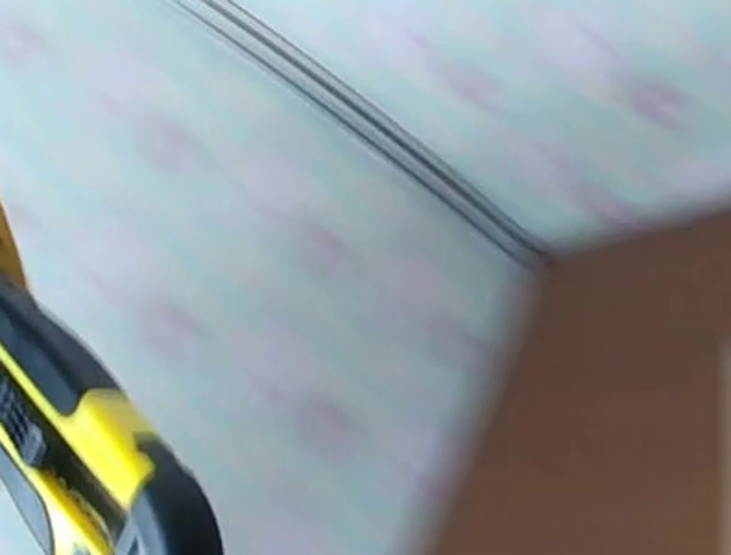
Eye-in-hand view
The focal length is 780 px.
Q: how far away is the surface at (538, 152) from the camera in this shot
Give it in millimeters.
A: It's about 801 millimeters away.
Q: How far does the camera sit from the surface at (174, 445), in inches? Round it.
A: The camera is 29 inches from the surface at (174, 445).
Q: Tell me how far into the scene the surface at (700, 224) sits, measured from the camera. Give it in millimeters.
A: The camera is 677 millimeters from the surface at (700, 224).
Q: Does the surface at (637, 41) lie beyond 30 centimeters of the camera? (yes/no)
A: yes
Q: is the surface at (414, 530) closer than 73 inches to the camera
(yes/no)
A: yes
